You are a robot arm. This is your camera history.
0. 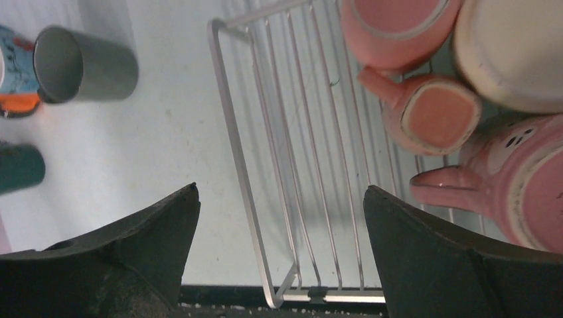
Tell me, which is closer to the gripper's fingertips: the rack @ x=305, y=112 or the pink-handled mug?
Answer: pink-handled mug
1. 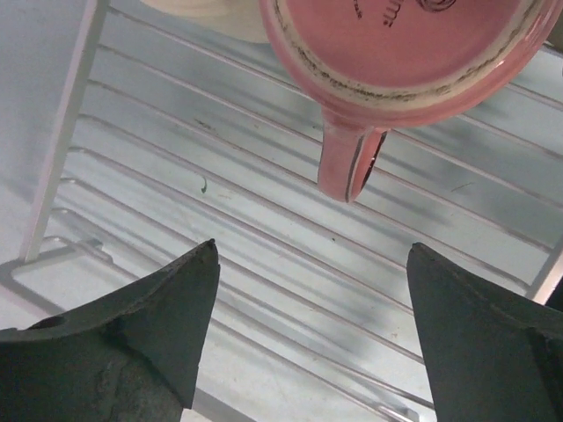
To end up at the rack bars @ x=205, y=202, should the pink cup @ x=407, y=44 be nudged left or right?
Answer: left
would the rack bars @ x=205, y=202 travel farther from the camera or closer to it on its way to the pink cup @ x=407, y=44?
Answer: closer
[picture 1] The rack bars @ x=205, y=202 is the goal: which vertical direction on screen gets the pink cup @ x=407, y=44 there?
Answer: down
